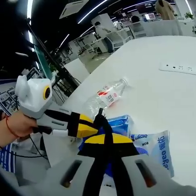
- depth from camera for the packet located at (x=155, y=148)
In centimetres, please. Leave out the unit.
= 11.9
- If you measured straight from pixel (x=111, y=27) to the bottle located at (x=106, y=97) with a ruler, what would you get? In centimetres, please. Leave out the unit.
= 507.7
- Guess how far the bottle located at (x=106, y=97) is from the lens. In centimetres, please. Leave out the unit.
= 25.5
- Camera-to-pixel (x=118, y=23) range? In centimetres, please. Leave out the unit.
= 317.9
- How far back from the lens is pixel (x=58, y=140)? In centimetres, please. Leave out the unit.
= 31.3
- How far does pixel (x=168, y=62) lie from the point of view of this shot? In centimetres, please. Leave out the unit.
= 24.9
- Can you tell how far pixel (x=50, y=100) is from the camera? In centimetres, please. Leave out the unit.
= 18.1
